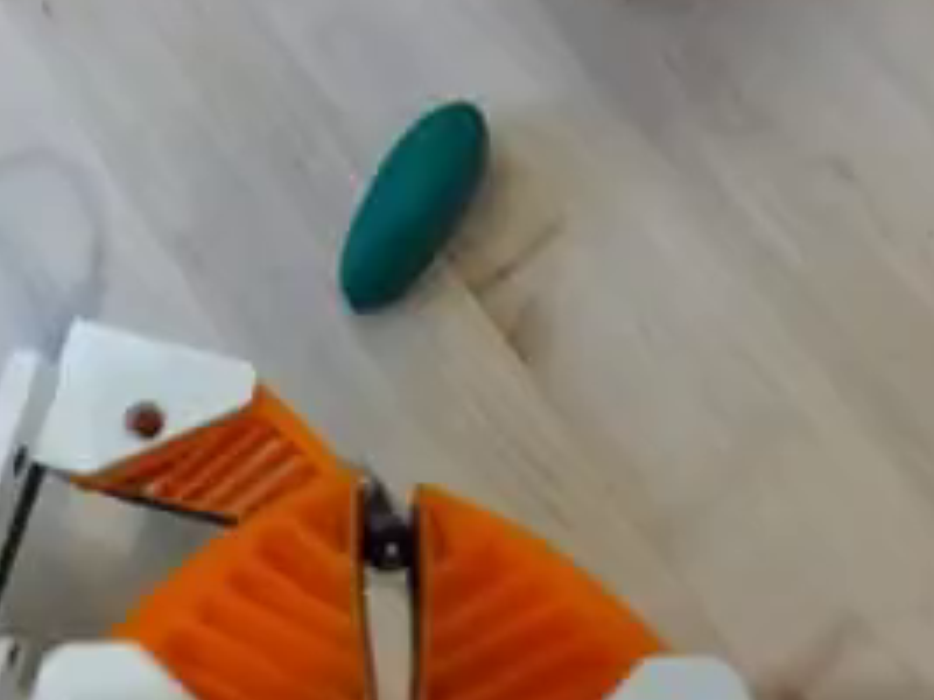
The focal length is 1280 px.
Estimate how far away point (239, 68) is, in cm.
54.3
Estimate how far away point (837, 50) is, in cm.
51.1
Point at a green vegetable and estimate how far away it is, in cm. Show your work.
Pixel: (425, 187)
Endpoints: (354, 305), (472, 106)
Size in pixels = √((472 - 354)² + (305 - 106)²) = 231 px
Physical size ≈ 9.0 cm
Depth = focal length · physical size / size in pixels = 1280 · 9.0 / 231 = 49.9 cm
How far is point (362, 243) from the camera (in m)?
0.498
